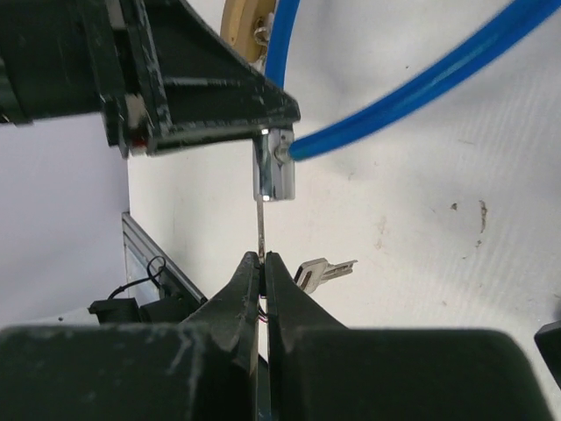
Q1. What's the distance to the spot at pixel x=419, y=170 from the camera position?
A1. 9.1 in.

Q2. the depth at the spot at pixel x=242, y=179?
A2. 15.2 in.

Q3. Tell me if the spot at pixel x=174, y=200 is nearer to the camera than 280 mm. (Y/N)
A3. N.

